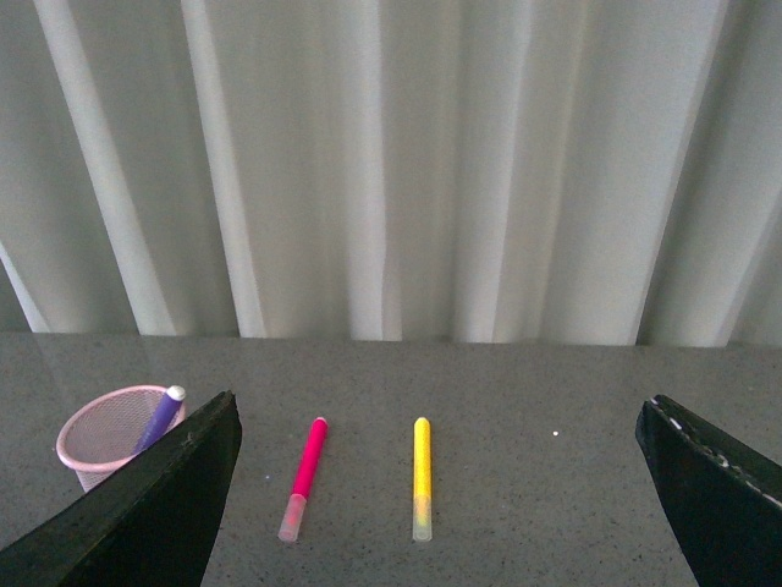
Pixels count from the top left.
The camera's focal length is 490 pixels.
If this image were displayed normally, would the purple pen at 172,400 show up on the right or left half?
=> Left
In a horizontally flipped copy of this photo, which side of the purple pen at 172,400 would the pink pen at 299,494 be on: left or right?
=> Left
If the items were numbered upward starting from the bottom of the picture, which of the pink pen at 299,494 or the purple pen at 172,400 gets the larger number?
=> The purple pen
